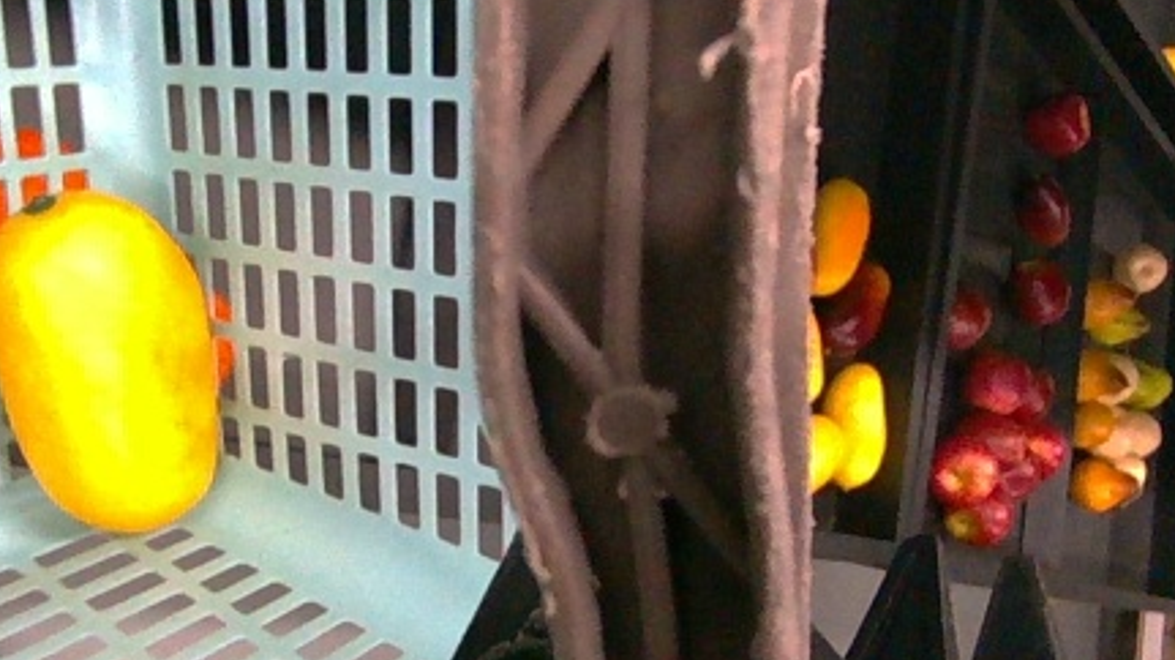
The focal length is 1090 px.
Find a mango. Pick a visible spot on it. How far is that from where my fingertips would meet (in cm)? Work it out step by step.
Where the fingertips would meet: pixel (615, 549), depth ≈ 10.2 cm
Mango: pixel (99, 361), depth ≈ 29.9 cm
Forward = object depth − fingertip depth = 29.9 − 10.2 = 19.7 cm
Right of the fingertips ≈ -12.5 cm
Down from the fingertips ≈ -1.0 cm
Straight-line distance = √(forward² + right² + down²) = √(19.7² + (-12.5)² + (-1.0)²) = 23.4 cm
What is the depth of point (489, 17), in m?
0.07
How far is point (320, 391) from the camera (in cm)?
32.6
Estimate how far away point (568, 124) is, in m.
0.07
